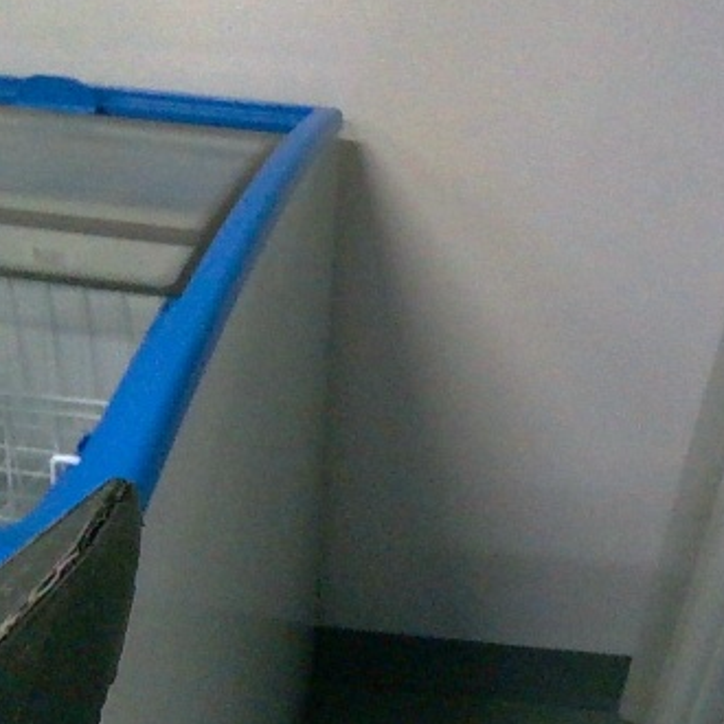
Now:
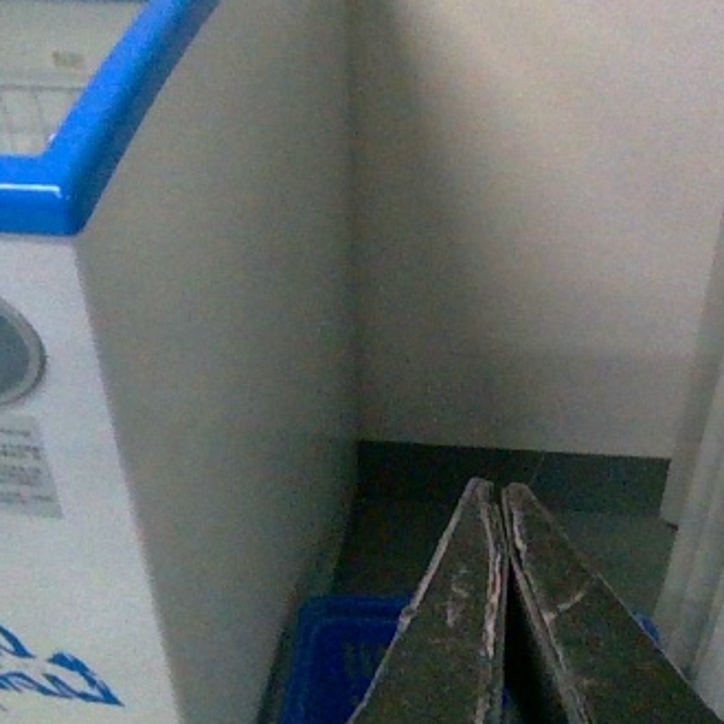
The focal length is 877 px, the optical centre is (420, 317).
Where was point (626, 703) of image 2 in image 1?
on the gripper
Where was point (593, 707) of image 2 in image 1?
on the gripper
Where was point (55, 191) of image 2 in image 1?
hidden
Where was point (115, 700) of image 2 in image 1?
out of view
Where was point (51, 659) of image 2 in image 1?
out of view
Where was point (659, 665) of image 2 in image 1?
on the gripper
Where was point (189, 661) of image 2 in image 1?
out of view
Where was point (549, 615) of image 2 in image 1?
on the gripper
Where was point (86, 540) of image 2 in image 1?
out of view
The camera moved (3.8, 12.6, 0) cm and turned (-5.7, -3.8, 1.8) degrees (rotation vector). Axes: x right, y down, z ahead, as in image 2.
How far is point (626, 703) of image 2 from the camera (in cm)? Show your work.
In image 1: it moves with the camera, so can't triangulate
Estimated depth ≈ 6.7 cm
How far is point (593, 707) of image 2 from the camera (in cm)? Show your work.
In image 1: it moves with the camera, so can't triangulate
Estimated depth ≈ 6.6 cm
